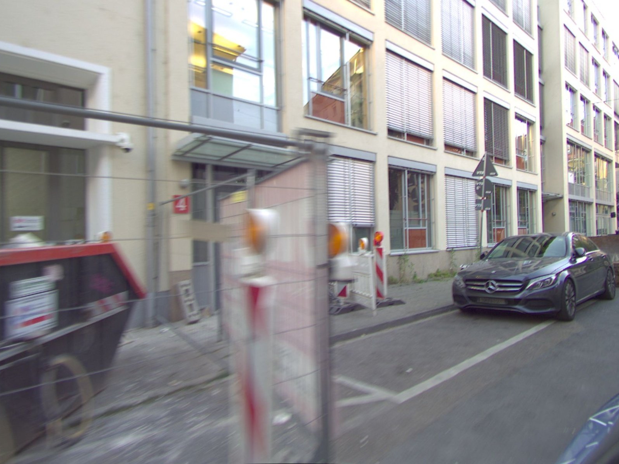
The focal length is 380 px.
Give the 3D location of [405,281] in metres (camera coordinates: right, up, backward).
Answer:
(2.62, -1.31, -10.66)

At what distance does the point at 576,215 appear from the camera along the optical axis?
2389 centimetres

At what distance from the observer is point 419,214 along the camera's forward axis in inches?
474

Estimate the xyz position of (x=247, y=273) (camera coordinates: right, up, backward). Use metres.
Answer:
(-1.26, -0.81, -7.78)

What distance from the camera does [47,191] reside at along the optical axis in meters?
5.74

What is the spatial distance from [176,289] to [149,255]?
0.73 metres

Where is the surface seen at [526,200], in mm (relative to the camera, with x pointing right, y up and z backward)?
(10129, 1434, -18405)

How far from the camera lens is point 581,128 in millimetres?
23688

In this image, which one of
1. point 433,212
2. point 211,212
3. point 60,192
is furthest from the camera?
point 433,212

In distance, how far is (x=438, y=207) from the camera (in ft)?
41.3

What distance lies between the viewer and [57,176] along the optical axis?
19.1 feet

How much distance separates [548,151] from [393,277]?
700 inches

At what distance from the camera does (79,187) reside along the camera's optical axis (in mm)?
5979

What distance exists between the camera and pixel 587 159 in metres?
25.4

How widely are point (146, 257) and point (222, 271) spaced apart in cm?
180

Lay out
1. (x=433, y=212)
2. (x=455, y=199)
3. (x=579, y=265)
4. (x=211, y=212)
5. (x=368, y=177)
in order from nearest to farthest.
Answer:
(x=211, y=212) < (x=579, y=265) < (x=368, y=177) < (x=433, y=212) < (x=455, y=199)

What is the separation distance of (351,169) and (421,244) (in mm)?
3918

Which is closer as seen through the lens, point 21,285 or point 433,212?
point 21,285

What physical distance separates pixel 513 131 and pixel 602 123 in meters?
16.9

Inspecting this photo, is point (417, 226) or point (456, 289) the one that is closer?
point (456, 289)

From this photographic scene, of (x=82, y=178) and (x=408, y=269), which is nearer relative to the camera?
(x=82, y=178)

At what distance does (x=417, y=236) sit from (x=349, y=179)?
353 centimetres

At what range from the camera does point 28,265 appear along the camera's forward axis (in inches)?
111
